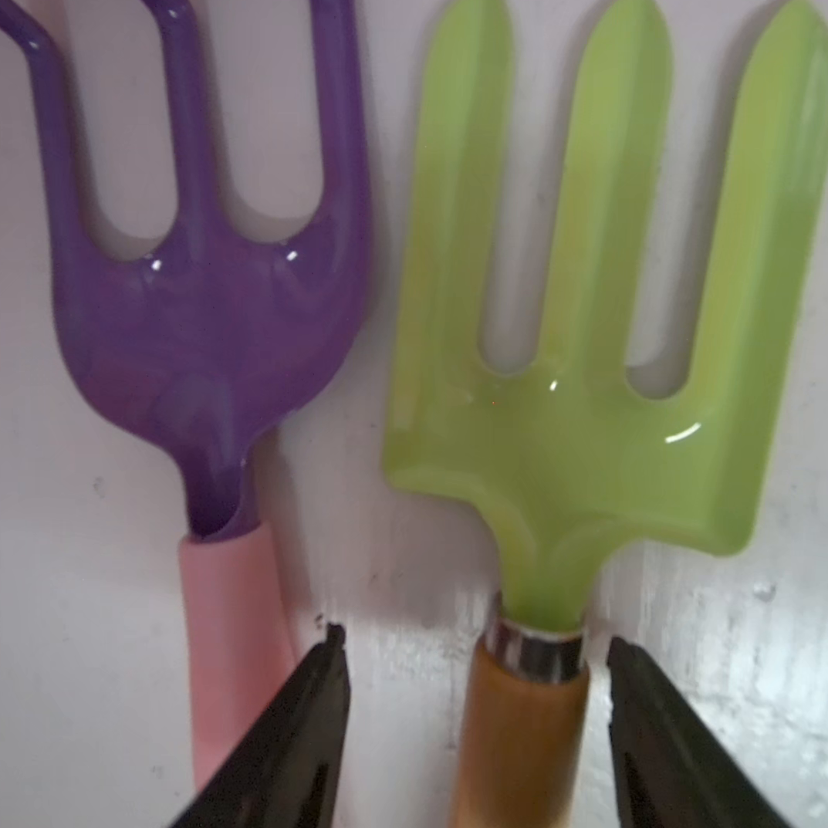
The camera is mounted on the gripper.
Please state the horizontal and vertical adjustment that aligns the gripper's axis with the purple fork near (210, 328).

Left 5.2 cm, up 5.1 cm.

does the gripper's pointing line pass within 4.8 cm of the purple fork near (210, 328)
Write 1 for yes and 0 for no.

0

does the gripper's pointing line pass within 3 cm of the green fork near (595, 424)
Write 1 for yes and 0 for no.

0

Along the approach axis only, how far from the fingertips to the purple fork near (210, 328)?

3.3 cm.

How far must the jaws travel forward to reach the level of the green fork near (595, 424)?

1.7 cm.

